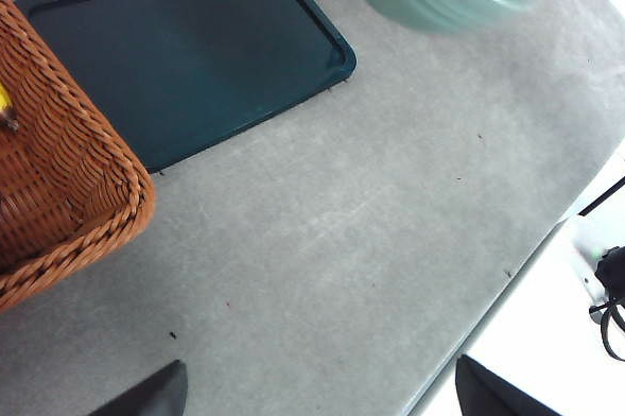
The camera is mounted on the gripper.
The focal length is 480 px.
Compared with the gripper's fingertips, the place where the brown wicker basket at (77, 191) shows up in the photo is higher.
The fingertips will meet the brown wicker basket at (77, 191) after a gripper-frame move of 157 millimeters left, 1 millimeter up and 197 millimeters forward.
